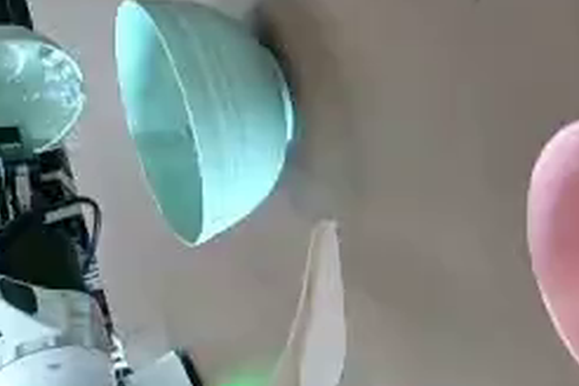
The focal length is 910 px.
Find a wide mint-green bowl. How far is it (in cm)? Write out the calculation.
Position in the image: (205, 92)
Endpoints: (174, 0), (243, 217)
Apparent span = √((243 - 174)² + (217 - 0)²) = 228 px
Physical span ≈ 16.7 cm
Distance = focal length · physical span / apparent span = 910 · 16.7 / 228 = 66.7 cm
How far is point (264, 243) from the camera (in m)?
0.87
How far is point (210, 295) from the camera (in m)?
1.10
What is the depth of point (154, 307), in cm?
144.2
